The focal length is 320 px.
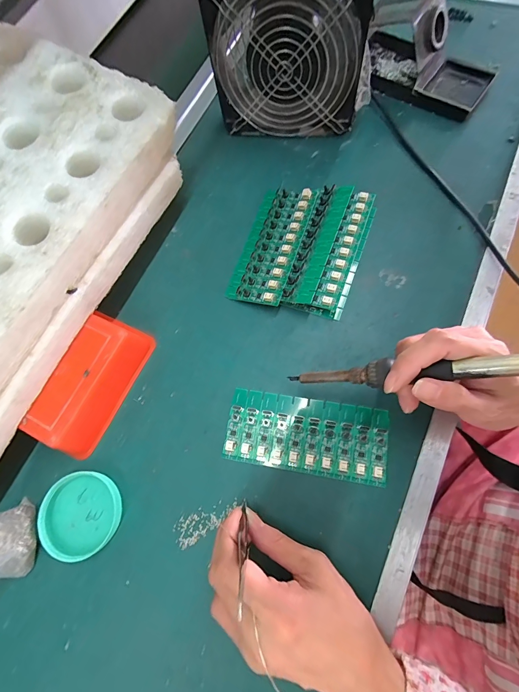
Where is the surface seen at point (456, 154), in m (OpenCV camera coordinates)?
(0.218, -0.212, 0.354)

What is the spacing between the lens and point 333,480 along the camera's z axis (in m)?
0.270

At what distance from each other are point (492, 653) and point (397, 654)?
176mm

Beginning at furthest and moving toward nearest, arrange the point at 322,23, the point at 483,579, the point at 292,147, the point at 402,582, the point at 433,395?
the point at 292,147
the point at 483,579
the point at 322,23
the point at 402,582
the point at 433,395

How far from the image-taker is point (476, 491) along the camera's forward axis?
343 millimetres

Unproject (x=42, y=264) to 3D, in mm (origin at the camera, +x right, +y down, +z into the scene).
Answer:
(-162, -60, 238)

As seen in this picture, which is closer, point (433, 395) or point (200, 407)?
point (433, 395)

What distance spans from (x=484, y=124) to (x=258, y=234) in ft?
0.946

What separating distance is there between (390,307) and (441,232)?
104 mm

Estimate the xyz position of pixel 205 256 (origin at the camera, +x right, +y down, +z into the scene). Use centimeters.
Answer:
(-5.8, -9.6, 34.6)

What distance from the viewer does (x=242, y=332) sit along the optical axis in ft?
1.055

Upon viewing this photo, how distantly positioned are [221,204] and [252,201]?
3.6 cm

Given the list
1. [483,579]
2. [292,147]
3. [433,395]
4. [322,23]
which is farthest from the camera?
[292,147]

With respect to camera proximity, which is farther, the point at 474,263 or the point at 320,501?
the point at 474,263

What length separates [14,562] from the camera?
25.8 cm

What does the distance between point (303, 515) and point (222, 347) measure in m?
0.167

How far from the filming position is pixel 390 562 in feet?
0.816

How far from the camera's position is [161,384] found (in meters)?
0.310

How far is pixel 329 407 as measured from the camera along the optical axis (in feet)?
0.949

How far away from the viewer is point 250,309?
327 millimetres

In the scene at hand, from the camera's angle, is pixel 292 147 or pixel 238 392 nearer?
pixel 238 392

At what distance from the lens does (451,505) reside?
35.4 cm

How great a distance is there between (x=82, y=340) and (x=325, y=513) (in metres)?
0.260
